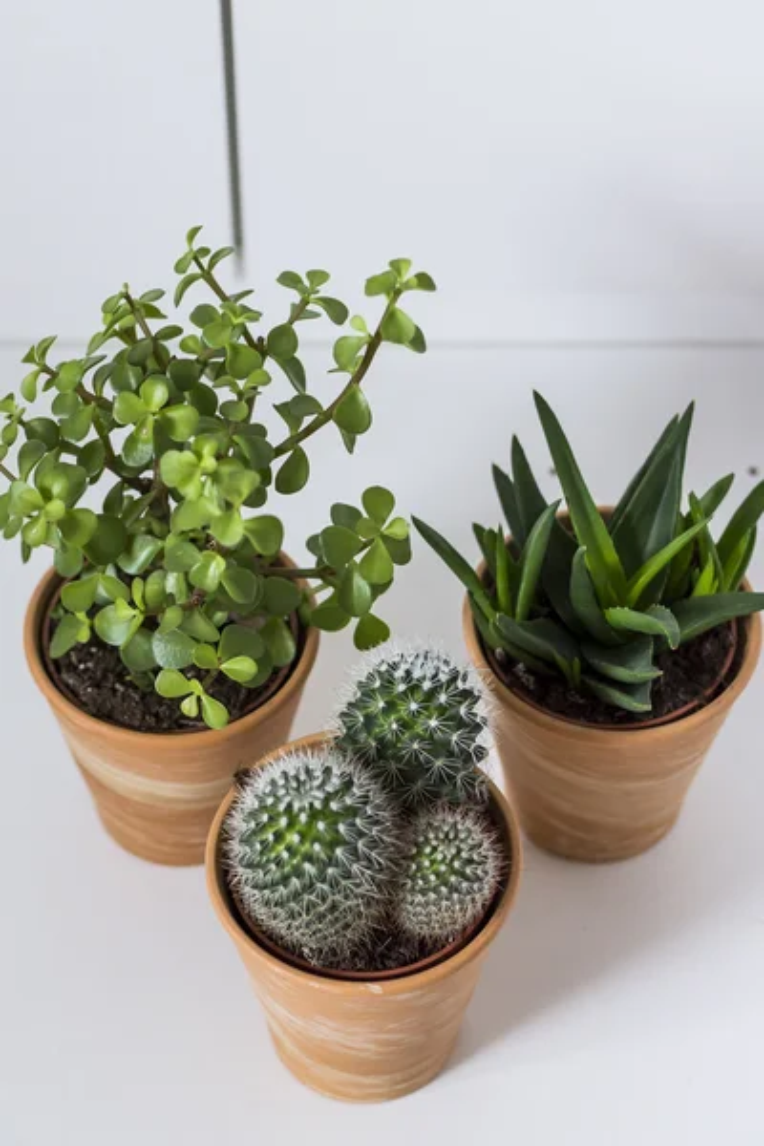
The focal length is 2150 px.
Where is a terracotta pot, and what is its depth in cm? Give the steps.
Pixel: (367, 1009)
Edge pixels: (253, 978), (463, 1009)
Size in pixels = √((463 − 253)² + (1009 − 978)²) = 212 px
Actual size ≈ 7.4 cm
Distance = focal length × actual size ÷ size in pixels = 2150 × 7.4 ÷ 212 = 75.0 cm
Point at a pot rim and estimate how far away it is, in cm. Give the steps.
Pixel: (384, 976)
Edge pixels: (209, 889), (503, 923)
Size in pixels = √((503 − 209)² + (923 − 889)²) = 296 px
Actual size ≈ 10.0 cm
Distance = focal length × actual size ÷ size in pixels = 2150 × 10.0 ÷ 296 = 72.6 cm
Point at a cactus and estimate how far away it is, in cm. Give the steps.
Pixel: (312, 854)
Edge pixels: (297, 751), (331, 965)
Size in pixels = √((331 − 297)² + (965 − 751)²) = 217 px
Actual size ≈ 7.2 cm
Distance = focal length × actual size ÷ size in pixels = 2150 × 7.2 ÷ 217 = 71.3 cm
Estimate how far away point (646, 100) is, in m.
0.96
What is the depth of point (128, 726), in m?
0.80
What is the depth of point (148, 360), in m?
0.76
